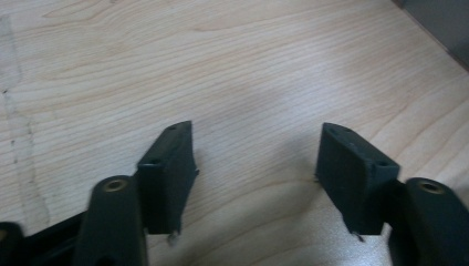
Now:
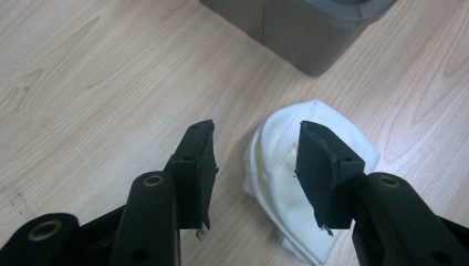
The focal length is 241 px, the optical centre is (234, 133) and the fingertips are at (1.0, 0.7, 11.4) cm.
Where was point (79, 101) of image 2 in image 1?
[175, 41]
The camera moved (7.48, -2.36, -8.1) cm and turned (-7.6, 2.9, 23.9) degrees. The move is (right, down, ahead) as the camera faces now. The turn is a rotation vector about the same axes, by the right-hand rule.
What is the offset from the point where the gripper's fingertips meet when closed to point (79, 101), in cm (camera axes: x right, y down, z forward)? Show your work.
Match in image 1: (175, 41)
Lens distortion: small
With the camera's turn undone = (175, 41) rotated by (7.6, -2.9, -23.9) degrees = (117, 39)
Shift in y = 39 − 101 = -62 px
Pixels from centre = 39 − 133 = -94 px
Depth = (focal length × move down − pixels from centre × move ahead) / shift = (241 × (-2.36) − (-94) × (-8.1)) / (-62) = (-568.76 − 761.4) / (-62) = -1330.16 / (-62) = 21.5 cm
Right of the camera ≈ -14.0 cm
Down from the camera ≈ -2.9 cm
Offset = (right, down, depth) − fingertips = (-14.0, -2.9, 21.5) − (1.0, 0.7, 11.4) = (-15.0, -3.6, 10.1) cm
If I closed now, would that point be between the fingertips? no
